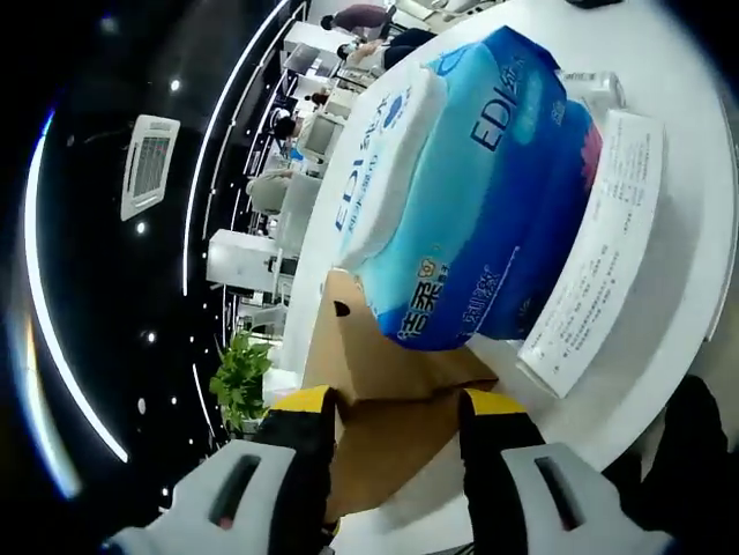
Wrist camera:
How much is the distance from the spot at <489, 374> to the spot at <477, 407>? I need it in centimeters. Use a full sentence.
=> The spot at <477, 407> lies at a distance from the spot at <489, 374> of about 7.5 centimeters.
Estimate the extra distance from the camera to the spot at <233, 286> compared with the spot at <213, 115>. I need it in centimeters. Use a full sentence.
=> The difference in camera distance, the spot at <233, 286> minus the spot at <213, 115>, is 256.8 centimeters.
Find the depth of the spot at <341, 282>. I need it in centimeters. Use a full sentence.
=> The distance between the camera and the spot at <341, 282> comes out to 20.5 centimeters.
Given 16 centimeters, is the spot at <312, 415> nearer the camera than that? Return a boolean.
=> true
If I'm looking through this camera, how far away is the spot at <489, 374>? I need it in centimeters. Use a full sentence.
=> The distance from the camera to the spot at <489, 374> is 15.1 centimeters.
